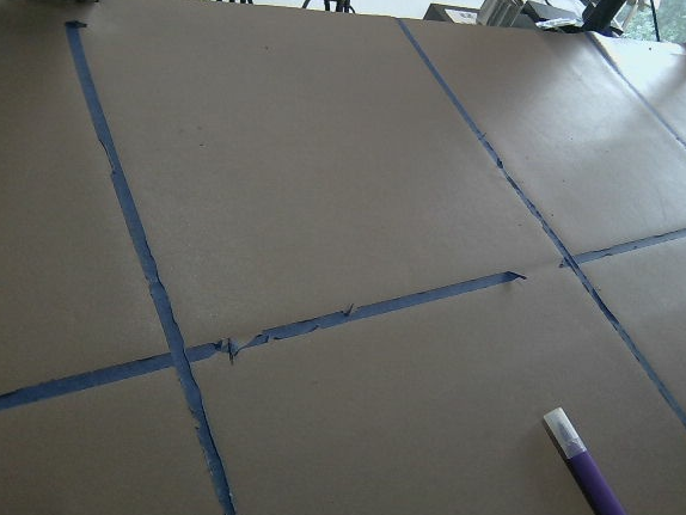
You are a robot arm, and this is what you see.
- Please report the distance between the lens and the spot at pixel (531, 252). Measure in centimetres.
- approximately 54.3 cm
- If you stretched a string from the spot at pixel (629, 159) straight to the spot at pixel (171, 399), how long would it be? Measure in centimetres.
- approximately 65.7 cm
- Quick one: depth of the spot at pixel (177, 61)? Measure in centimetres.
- approximately 52.8 cm
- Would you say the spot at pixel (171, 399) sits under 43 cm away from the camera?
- yes
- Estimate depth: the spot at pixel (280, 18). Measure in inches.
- approximately 24.9 in
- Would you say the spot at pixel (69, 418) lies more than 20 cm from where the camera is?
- yes
